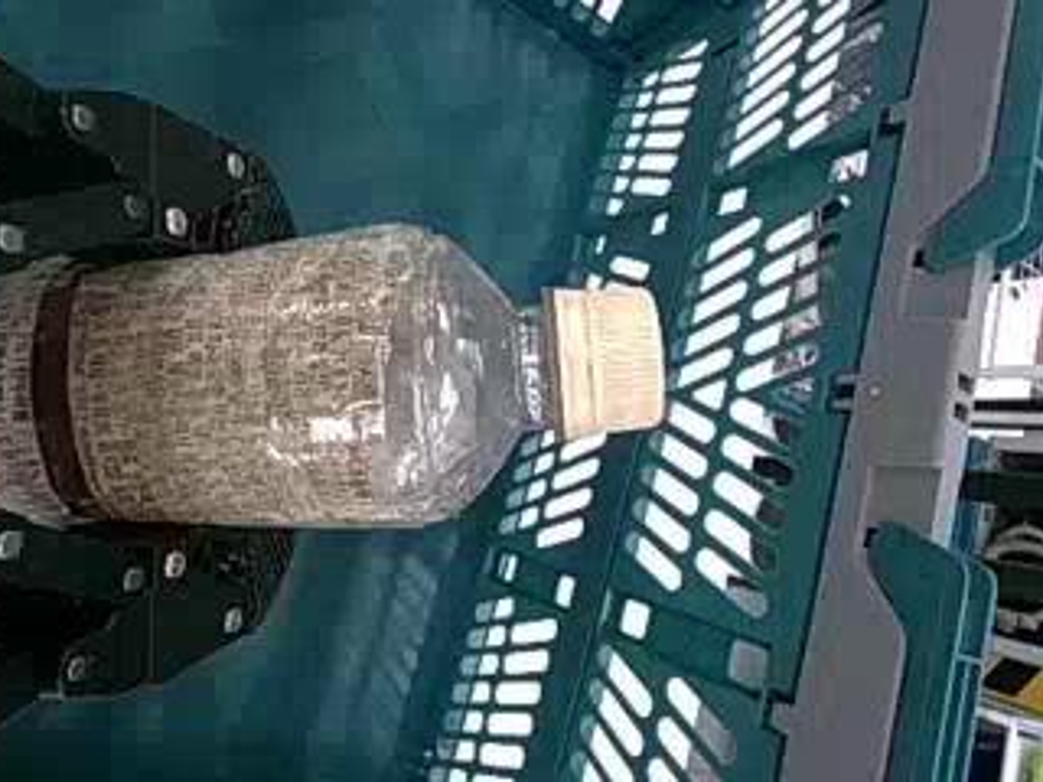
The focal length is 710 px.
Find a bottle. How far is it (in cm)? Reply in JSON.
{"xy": [314, 379], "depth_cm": 13.1}
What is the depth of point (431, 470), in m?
0.137
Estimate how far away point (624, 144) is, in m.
0.391
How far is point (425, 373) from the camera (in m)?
0.132
